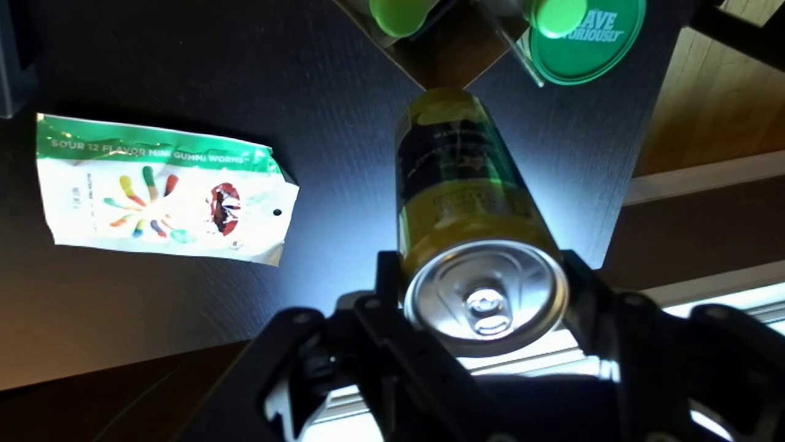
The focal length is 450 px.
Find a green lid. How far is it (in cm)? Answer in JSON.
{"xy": [552, 17], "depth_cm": 21.7}
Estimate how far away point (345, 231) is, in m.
0.51
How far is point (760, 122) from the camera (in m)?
1.59
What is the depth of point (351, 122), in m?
0.42
